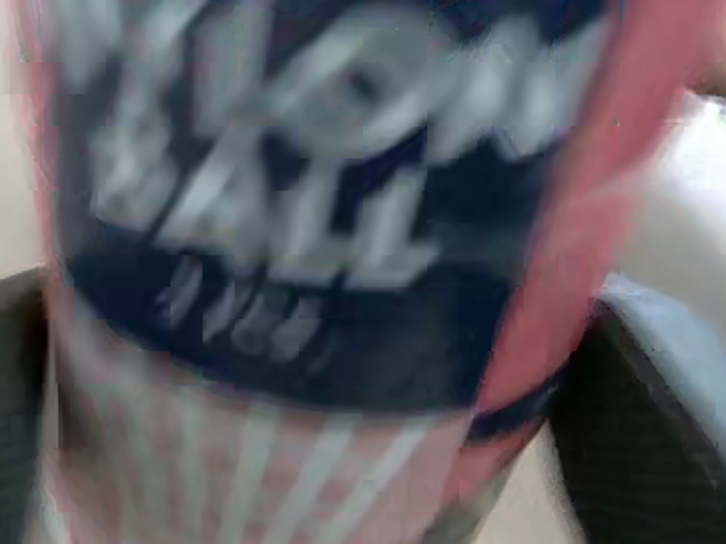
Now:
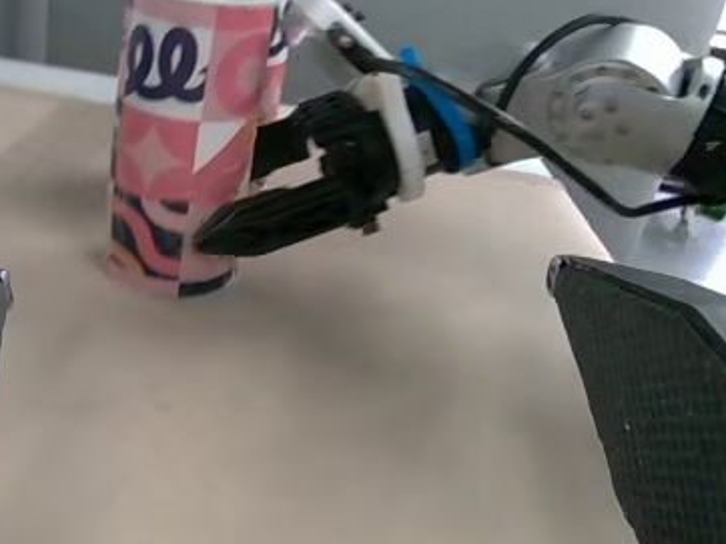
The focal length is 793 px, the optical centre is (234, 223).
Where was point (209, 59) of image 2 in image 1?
out of view
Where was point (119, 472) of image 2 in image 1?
out of view
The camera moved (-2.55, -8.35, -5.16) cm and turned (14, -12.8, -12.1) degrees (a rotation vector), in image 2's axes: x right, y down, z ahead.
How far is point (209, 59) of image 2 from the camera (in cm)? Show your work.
Match in image 1: out of view, so can't triangulate
Estimated depth ≈ 33.9 cm
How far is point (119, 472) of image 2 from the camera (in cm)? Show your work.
Match in image 1: out of view, so can't triangulate
Estimated depth ≈ 27.5 cm
